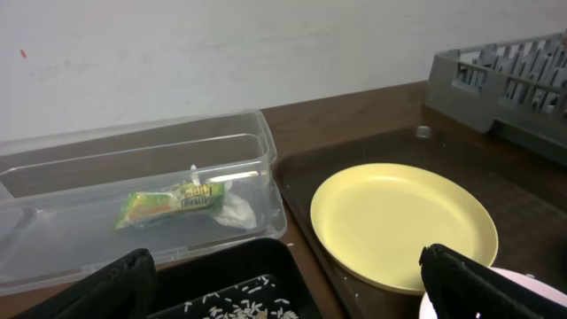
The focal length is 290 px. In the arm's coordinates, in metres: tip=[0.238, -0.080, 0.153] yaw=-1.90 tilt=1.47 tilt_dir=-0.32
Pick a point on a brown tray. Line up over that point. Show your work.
Brown tray: pixel (526, 207)
Going straight down, the gripper lands: below the image
Error right in the image ~ 0.274 m
Error up in the image ~ 0.189 m
Image right, in the arm's axes = (cos(yaw), sin(yaw)) = (cos(-1.90), sin(-1.90)) = (-0.323, -0.946)
Image up, in the arm's axes = (-sin(yaw), cos(yaw)) = (0.946, -0.323)
Move = error right * image right + error up * image up = 0.274 * (-0.323, -0.946) + 0.189 * (0.946, -0.323) = (0.090, -0.320) m
Goal = tip + move = (0.238, -0.080) + (0.090, -0.320) = (0.328, -0.400) m
Length of the move = sqrt(0.090**2 + (-0.320)**2) = 0.332 m
Lined up to begin with (within 0.02 m)? 0.332 >= 0.02, so no
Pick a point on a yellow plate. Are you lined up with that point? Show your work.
Yellow plate: pixel (391, 208)
Going straight down, the gripper lands: below the image
Error right in the image ~ 0.119 m
Error up in the image ~ 0.195 m
Image right, in the arm's axes = (cos(yaw), sin(yaw)) = (cos(-1.90), sin(-1.90)) = (-0.323, -0.946)
Image up, in the arm's axes = (-sin(yaw), cos(yaw)) = (0.946, -0.323)
Move = error right * image right + error up * image up = 0.119 * (-0.323, -0.946) + 0.195 * (0.946, -0.323) = (0.146, -0.176) m
Goal = tip + move = (0.238, -0.080) + (0.146, -0.176) = (0.384, -0.256) m
Length of the move = sqrt(0.146**2 + (-0.176)**2) = 0.229 m
Lined up (within 0.02 m)? 0.229 >= 0.02, so no
